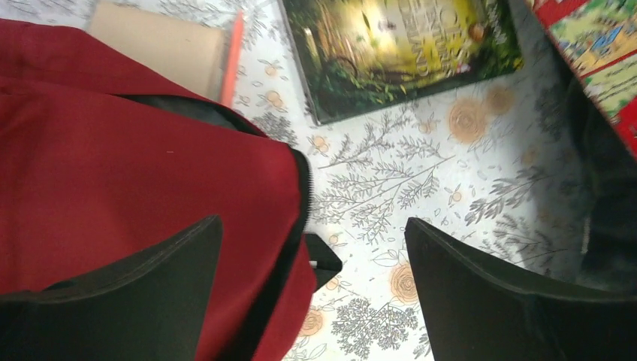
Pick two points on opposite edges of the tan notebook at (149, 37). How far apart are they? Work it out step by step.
Actual size: about 11.1 cm
Edge pixels: (94, 15), (221, 66)
Size in the image = sqrt((221 - 94)^2 + (66 - 15)^2) = 137 px
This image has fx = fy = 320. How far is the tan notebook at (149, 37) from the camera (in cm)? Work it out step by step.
Distance from the camera = focal length * actual size / size in the image = 320 * 11.1 / 137 = 25.9 cm
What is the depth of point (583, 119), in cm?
29.7
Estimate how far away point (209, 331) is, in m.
0.207
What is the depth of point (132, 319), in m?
0.078
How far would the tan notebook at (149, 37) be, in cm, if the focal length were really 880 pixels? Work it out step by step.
Distance from the camera = focal length * actual size / size in the image = 880 * 11.1 / 137 = 71.3 cm
